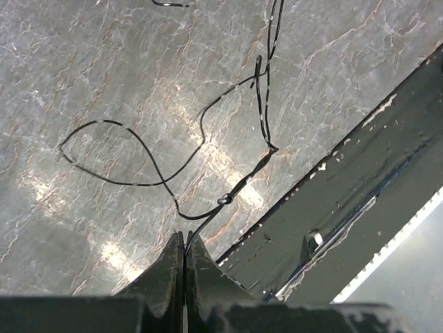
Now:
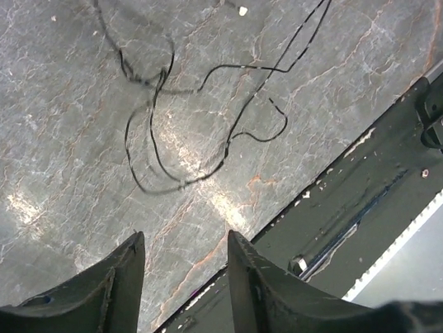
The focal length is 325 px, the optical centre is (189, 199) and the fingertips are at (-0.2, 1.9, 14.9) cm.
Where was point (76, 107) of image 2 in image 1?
[82, 81]
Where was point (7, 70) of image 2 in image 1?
[10, 45]
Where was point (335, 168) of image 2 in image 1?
[353, 139]
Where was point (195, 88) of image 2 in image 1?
[204, 58]
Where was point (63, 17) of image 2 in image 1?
out of view
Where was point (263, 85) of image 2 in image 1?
[275, 51]
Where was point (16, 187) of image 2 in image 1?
[26, 164]
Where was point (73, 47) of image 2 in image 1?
[76, 18]
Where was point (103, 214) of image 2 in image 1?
[114, 190]
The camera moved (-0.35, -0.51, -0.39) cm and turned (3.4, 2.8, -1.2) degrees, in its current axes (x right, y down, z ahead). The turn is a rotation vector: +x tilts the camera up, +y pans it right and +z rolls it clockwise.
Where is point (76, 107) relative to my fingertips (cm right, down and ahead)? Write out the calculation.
In image 1: (82, 81)
Lens distortion: small
With the camera's turn undone = (82, 81) rotated by (-3.4, -2.8, 1.2) degrees = (69, 98)
Parallax in y = 98 − 107 = -9 px, too small to triangulate
Depth ≈ 21.7 cm
Right of the camera ≈ -7.7 cm
Down from the camera ≈ -6.1 cm
Offset = (right, down, depth) − fingertips = (-7.7, -6.1, 21.7) − (-0.2, 1.9, 14.9) = (-7.5, -8.0, 6.8) cm
Would the fingertips close on that exact spot? no
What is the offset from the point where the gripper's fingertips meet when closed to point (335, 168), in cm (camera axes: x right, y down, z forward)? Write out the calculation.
In image 1: (353, 139)
Lens distortion: small
With the camera's turn undone = (353, 139) rotated by (-3.4, -2.8, 1.2) degrees = (333, 163)
Parallax in y = 163 − 168 = -5 px, too small to triangulate
Depth ≈ 29.4 cm
Right of the camera = (x − centre x) × depth ÷ focal length = (335 − 189) × 29.4 ÷ 325 = 13.2 cm
Down from the camera = (y − centre y) × depth ÷ focal length = (168 − 199) × 29.4 ÷ 325 = -2.8 cm
Offset = (right, down, depth) − fingertips = (13.2, -2.8, 29.4) − (-0.2, 1.9, 14.9) = (13.4, -4.7, 14.5) cm
Would the fingertips close on that exact spot? no
